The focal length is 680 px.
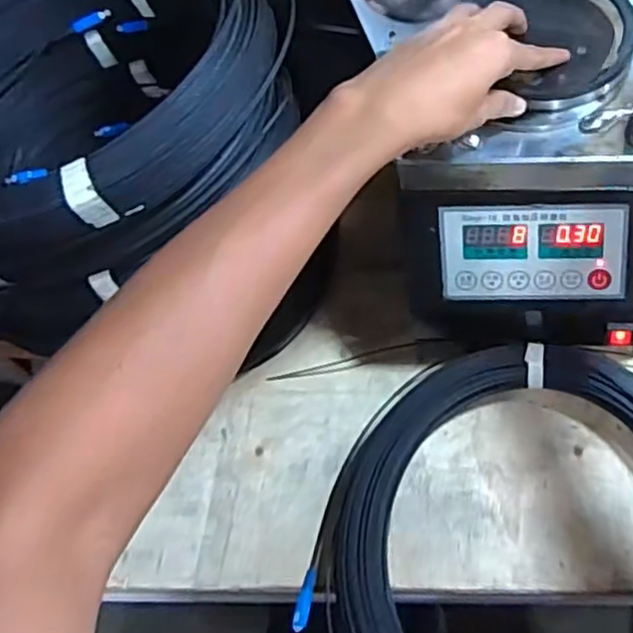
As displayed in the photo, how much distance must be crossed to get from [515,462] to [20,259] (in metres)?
0.427

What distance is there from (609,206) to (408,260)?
0.171 m

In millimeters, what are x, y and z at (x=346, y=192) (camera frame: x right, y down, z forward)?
(18, -70, 377)

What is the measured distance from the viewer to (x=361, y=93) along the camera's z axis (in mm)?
378

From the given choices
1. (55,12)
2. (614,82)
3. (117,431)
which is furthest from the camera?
(55,12)

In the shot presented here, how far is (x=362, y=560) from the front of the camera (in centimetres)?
59.7

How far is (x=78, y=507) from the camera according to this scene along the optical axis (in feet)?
1.044

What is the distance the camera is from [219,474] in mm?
692

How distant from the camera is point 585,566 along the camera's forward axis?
1.890 feet

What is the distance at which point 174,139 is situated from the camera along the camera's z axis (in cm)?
46.6

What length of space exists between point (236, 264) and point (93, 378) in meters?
0.078

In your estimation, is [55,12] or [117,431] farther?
[55,12]

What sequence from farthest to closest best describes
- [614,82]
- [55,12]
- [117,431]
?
[55,12] > [614,82] > [117,431]

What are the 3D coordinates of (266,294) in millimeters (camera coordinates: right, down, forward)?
(-23, -14, 372)

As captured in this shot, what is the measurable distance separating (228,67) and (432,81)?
161 millimetres

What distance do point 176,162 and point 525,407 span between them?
1.263ft

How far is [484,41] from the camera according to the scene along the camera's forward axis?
398 millimetres

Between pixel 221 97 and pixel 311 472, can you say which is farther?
pixel 311 472

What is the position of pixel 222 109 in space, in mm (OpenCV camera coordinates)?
(-63, -145, 477)

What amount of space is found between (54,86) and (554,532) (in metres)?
0.618

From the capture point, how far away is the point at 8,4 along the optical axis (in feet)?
2.037

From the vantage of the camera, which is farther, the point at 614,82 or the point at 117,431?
the point at 614,82

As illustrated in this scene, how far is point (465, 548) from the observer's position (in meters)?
0.608
